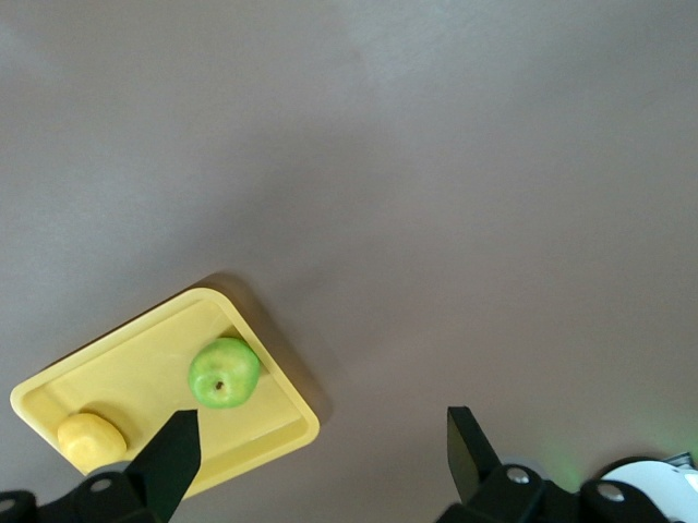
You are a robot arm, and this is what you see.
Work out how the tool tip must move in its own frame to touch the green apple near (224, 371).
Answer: The hand-frame displacement from the fingertips to the green apple near (224, 371) is 13.1 cm to the left, 9.9 cm down and 30.6 cm forward.
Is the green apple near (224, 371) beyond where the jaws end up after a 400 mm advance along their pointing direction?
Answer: no
